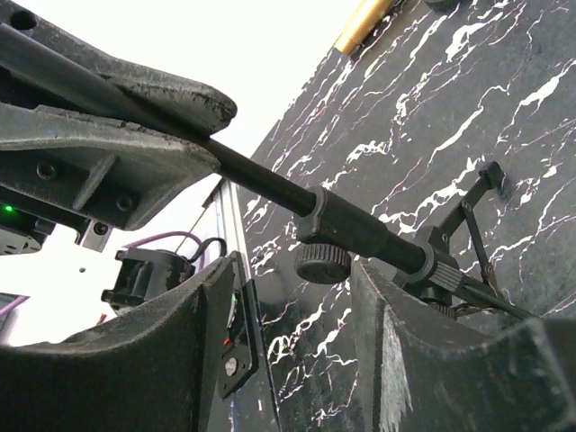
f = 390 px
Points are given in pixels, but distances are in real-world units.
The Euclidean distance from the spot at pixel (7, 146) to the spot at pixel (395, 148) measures 32 centimetres.
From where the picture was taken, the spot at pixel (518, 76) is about 29 centimetres away.
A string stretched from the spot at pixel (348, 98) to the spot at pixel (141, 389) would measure 47 centimetres.
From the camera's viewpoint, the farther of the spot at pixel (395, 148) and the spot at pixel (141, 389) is the spot at pixel (395, 148).
